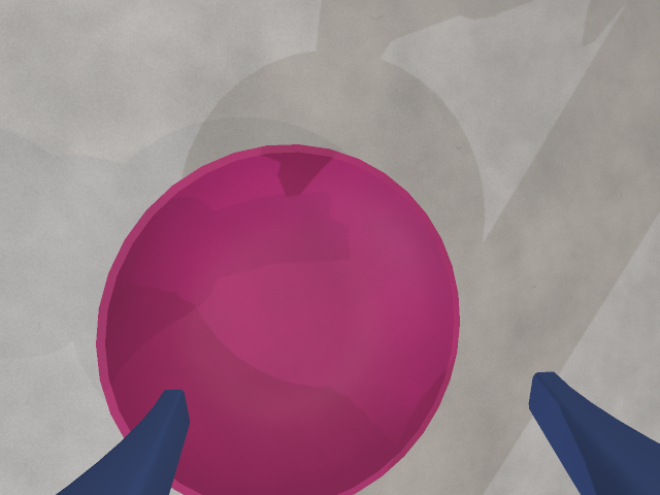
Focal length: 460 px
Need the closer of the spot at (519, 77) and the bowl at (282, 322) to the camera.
bowl at (282, 322)
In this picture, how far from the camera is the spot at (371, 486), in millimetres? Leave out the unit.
227
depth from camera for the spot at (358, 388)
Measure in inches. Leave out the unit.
8.4
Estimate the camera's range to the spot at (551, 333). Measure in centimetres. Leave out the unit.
26.0
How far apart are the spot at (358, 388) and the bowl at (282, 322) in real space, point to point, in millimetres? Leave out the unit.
48
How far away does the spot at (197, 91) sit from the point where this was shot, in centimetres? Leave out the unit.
19.2
